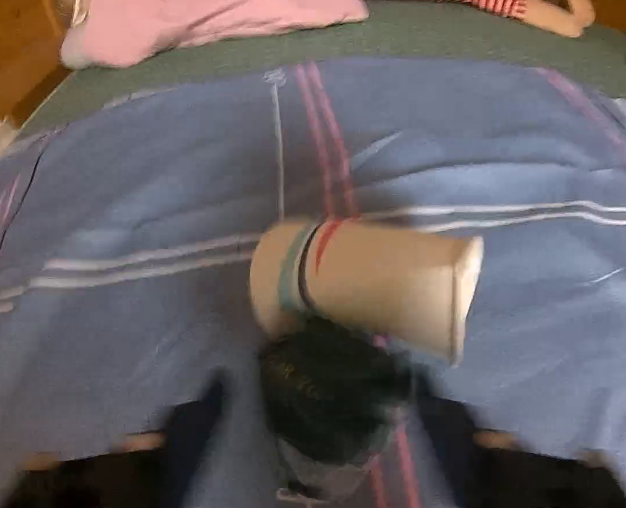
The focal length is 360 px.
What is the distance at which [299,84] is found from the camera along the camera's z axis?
1.064 feet

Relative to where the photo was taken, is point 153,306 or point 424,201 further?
point 424,201

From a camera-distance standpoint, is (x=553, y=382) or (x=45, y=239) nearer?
(x=553, y=382)

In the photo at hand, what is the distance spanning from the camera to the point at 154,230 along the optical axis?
0.699 feet

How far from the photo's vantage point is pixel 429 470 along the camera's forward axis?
0.119m

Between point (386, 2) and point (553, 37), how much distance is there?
35.5 centimetres

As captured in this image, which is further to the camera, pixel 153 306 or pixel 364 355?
pixel 153 306

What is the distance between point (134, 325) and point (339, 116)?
21.9 centimetres

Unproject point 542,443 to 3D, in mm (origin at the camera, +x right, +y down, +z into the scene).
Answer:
(102, 82, 116)

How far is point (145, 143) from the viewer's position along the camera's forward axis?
0.285 m

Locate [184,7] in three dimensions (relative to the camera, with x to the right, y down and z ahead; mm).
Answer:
(-204, -398, 438)

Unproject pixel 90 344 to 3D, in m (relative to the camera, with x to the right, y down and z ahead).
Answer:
(-0.125, 0.048, 0.165)

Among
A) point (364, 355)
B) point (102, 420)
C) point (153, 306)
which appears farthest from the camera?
point (153, 306)

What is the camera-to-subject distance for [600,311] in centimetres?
15.1

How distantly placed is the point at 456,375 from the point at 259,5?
0.544m

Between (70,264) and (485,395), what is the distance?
0.845 feet

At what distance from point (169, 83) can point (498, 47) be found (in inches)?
18.36

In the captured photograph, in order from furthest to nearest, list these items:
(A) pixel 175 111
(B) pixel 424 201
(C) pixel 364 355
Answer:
(A) pixel 175 111
(B) pixel 424 201
(C) pixel 364 355

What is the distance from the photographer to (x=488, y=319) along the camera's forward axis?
0.516 feet

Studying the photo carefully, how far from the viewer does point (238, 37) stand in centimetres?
47.2

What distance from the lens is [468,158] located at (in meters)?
0.234

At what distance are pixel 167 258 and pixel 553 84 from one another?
455 mm

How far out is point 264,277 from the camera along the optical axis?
0.124 m
